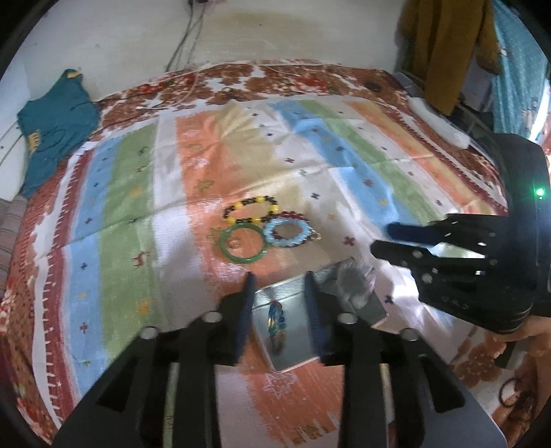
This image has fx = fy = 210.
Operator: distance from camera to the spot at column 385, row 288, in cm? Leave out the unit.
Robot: 28.0
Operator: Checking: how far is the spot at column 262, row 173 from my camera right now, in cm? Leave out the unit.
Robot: 41.0
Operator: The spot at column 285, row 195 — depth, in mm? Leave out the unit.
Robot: 388
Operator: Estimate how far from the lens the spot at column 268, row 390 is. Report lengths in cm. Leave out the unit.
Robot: 19.5
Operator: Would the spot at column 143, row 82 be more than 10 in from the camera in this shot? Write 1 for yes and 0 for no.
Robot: 1
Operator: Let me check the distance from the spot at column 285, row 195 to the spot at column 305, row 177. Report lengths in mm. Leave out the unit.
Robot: 62
